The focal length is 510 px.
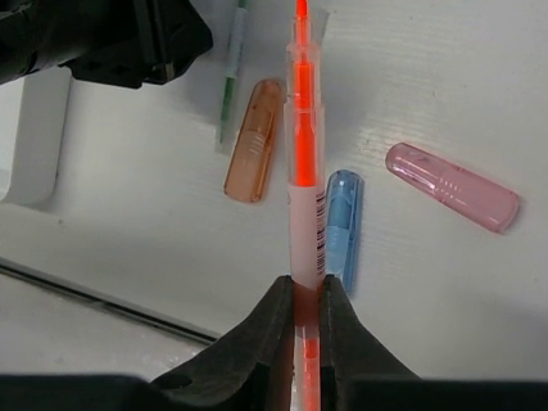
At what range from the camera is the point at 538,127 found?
28.6cm

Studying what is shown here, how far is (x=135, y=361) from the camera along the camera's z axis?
39.4cm

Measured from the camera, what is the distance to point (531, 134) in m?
0.287

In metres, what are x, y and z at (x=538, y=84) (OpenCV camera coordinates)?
(0.157, -0.072, 0.286)

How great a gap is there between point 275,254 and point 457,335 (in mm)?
133

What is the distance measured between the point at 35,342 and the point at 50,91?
0.666 feet

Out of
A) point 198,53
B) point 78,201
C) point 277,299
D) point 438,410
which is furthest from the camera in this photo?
point 78,201

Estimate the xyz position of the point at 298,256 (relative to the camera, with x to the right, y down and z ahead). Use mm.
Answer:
(7, 13, 132)

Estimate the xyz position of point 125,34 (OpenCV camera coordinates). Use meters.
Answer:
(-0.077, -0.089, 0.276)

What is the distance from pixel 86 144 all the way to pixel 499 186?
311 mm

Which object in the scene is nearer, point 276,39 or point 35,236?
point 276,39

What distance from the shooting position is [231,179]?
1.156ft

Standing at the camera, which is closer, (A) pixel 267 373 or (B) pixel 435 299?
(A) pixel 267 373

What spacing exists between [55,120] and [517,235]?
0.349 metres

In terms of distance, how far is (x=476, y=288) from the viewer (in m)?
0.299

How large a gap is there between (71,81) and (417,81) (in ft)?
0.897

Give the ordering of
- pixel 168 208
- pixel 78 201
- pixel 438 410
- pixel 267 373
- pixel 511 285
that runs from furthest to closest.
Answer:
pixel 78 201, pixel 168 208, pixel 511 285, pixel 267 373, pixel 438 410

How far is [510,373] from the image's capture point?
0.955 ft

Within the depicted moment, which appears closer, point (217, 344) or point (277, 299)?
point (217, 344)

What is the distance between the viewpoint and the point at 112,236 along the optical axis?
40.7cm

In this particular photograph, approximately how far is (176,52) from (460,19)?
0.579 ft

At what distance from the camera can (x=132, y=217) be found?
0.399 metres

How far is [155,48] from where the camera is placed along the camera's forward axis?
280 mm
